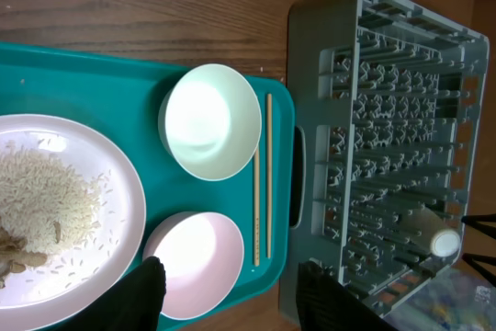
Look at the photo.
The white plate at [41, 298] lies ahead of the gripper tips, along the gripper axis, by 12.0 cm.
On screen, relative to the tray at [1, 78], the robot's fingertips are lower.
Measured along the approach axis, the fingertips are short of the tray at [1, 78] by 17.3 cm.
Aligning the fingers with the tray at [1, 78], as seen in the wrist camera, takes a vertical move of 3.1 cm up.
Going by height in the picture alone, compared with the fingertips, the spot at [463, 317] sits lower.
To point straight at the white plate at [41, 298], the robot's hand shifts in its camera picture down.
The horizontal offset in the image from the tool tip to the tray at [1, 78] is 18.5 cm to the left.
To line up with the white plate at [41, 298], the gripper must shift left.
